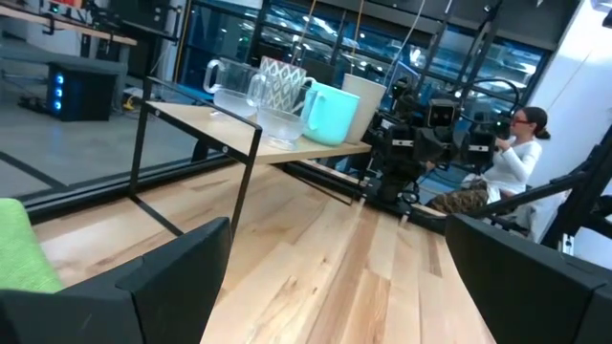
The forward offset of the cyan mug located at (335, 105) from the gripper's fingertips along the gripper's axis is 40.3 cm.
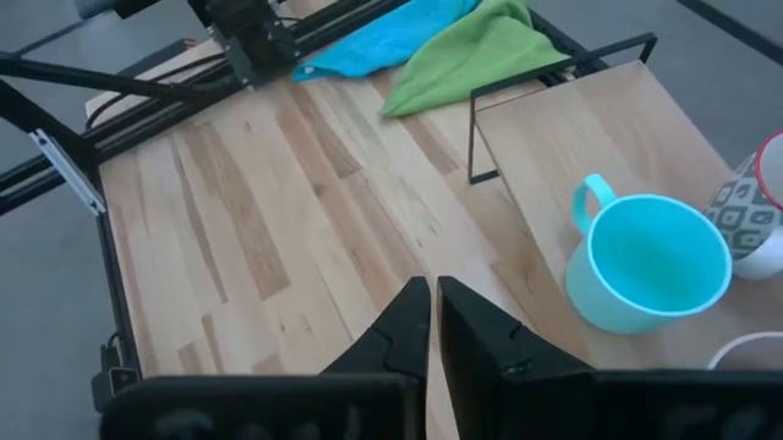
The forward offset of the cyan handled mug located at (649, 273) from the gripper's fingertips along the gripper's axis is 18.1 cm.
